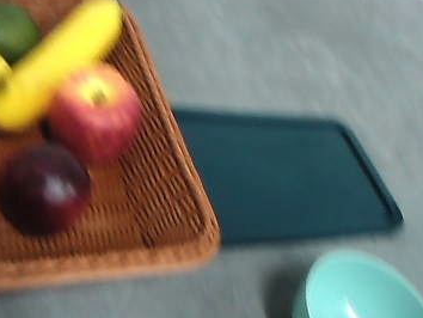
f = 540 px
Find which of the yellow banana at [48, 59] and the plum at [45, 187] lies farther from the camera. the yellow banana
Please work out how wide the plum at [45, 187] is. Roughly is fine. 6 centimetres
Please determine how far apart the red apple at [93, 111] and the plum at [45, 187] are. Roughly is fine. 7 centimetres
